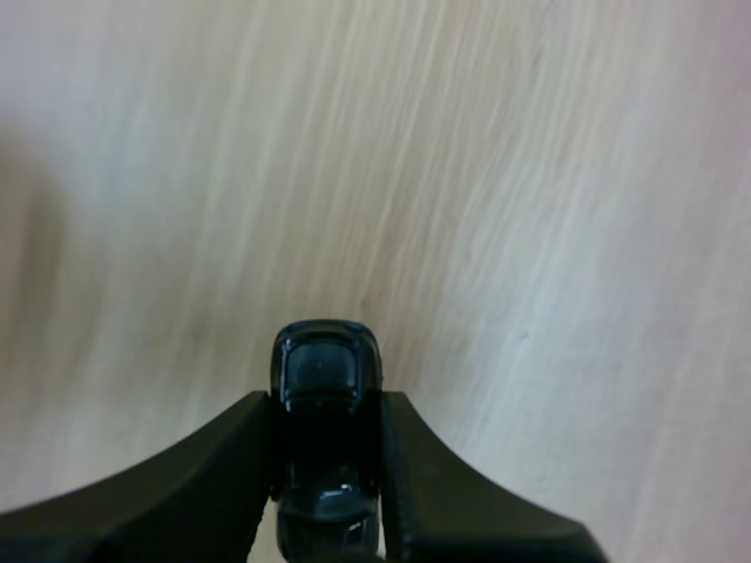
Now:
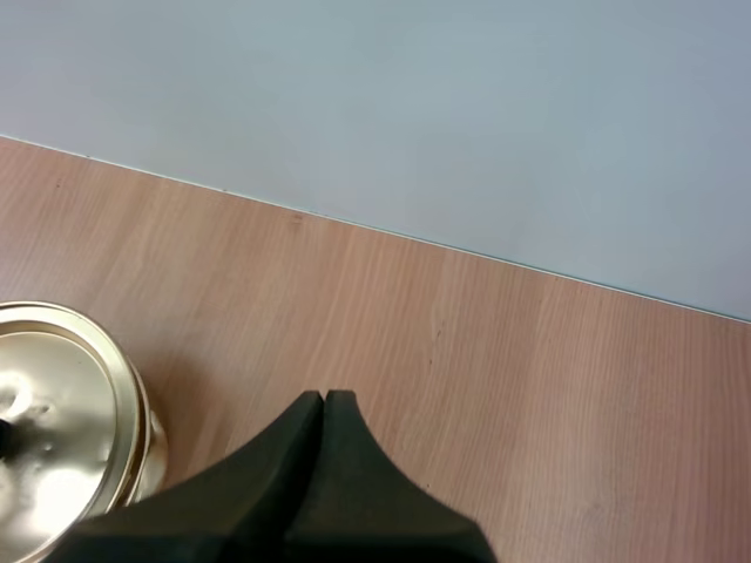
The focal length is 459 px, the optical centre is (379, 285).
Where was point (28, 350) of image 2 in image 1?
out of view
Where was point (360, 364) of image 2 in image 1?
[358, 138]
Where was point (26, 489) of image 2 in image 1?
out of view
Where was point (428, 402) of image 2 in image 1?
[493, 211]
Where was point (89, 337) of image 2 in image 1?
out of view
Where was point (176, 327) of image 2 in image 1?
out of view
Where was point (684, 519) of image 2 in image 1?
out of view
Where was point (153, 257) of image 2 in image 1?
out of view
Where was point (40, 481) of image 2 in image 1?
out of view
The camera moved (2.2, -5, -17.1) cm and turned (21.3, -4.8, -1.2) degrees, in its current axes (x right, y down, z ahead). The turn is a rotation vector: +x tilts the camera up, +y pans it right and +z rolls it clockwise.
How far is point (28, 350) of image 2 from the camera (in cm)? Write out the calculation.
Match in image 1: out of view, so can't triangulate
Depth: about 28.2 cm
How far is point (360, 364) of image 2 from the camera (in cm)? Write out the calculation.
Match in image 1: (358, 138)
Lens distortion: small
With the camera's turn undone = (358, 138) rotated by (-21.3, 4.8, 1.2) degrees = (398, 314)
Shift in y = 314 - 364 = -50 px
Pixels from centre = 314 - 285 = 29 px
Depth = (focal length * move down - pixels from centre * move ahead) / shift = (459 * (-5) - 29 * (-17.1)) / (-50) = (-2295 - (-495.9)) / (-50) = -1799.1 / (-50) = 36.0 cm
